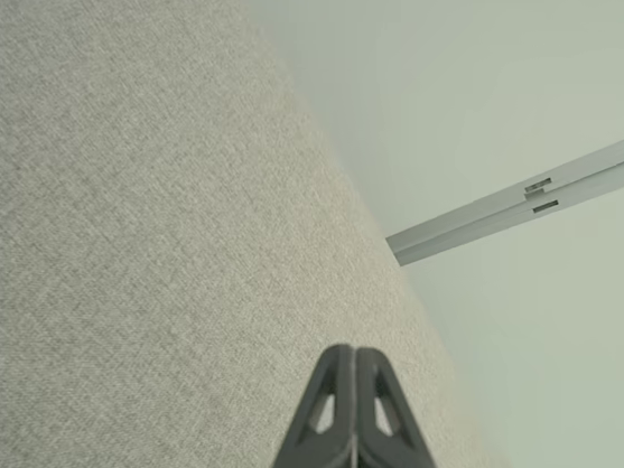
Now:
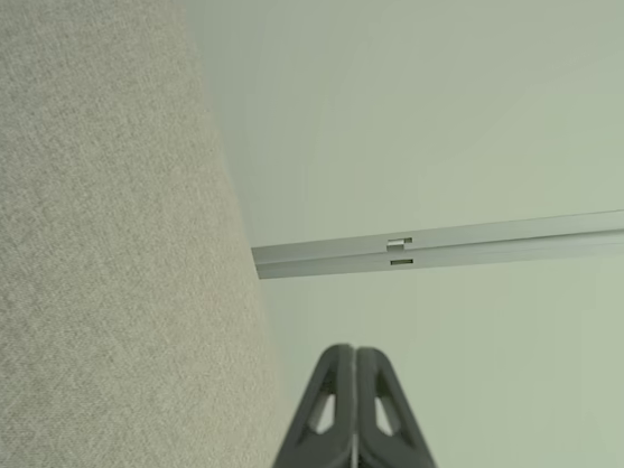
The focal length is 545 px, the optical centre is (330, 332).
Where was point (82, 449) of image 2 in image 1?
[265, 453]
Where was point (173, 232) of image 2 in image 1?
[301, 238]
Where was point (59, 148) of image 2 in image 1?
[181, 189]
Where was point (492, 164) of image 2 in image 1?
[621, 69]
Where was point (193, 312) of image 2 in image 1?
[338, 309]
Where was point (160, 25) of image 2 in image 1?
[242, 50]
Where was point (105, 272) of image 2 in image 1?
[248, 290]
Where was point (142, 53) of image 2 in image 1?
[232, 81]
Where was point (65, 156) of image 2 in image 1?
[188, 195]
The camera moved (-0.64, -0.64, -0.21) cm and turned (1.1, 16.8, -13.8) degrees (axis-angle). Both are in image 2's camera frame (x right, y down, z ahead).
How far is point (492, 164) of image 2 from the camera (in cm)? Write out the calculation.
Match in image 1: (621, 69)
Lens distortion: small
Corrected for the turn = (621, 69) rotated by (-1.1, -16.8, 13.8) degrees = (483, 160)
Disparity in x = 483 - 492 = -9 px, too small to triangulate
Depth by eye ≈ 69.0 cm
